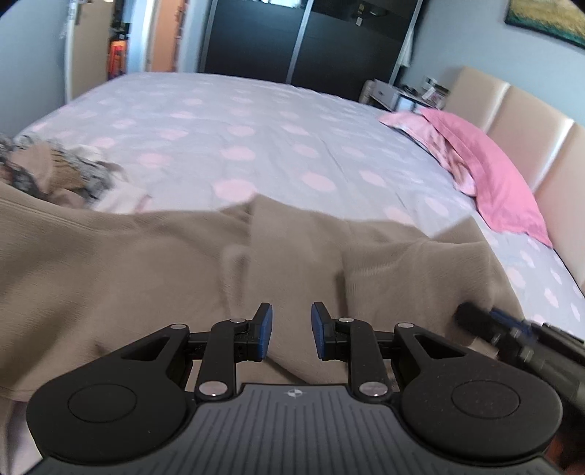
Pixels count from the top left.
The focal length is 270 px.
> the depth at the bed at x=256, y=128?
(A) 69.1 cm
(B) 35.6 cm
A
> What's the z-distance of the pink pillow at x=494, y=183 from the camera?
(A) 70.1 cm
(B) 124.7 cm
A
> Of the spot at x=461, y=205 and the spot at x=88, y=325, which one is farther from the camera?
(A) the spot at x=88, y=325
(B) the spot at x=461, y=205
B
> distance from camera to the spot at x=265, y=414?
(A) 0.5 cm
(B) 1.1 cm
(C) 5.1 cm
(D) 2.4 cm
C
> From where the camera sits, does the spot at x=68, y=264 lie nearer than the spot at x=257, y=68?
(A) Yes
(B) No
A
> How far back from the lens is the spot at x=305, y=163?
(A) 123.6 cm
(B) 59.5 cm
(C) 256.5 cm
(D) 532.6 cm
B
> Say the depth of the spot at x=350, y=167.
(A) 10.5 cm
(B) 64.8 cm
(C) 35.3 cm
(D) 19.3 cm
B
> How far off is the bed at x=256, y=128 from the pink pillow at x=494, y=183?
(A) 76.5 cm
(B) 108.8 cm
(C) 37.8 cm
(D) 53.7 cm
A
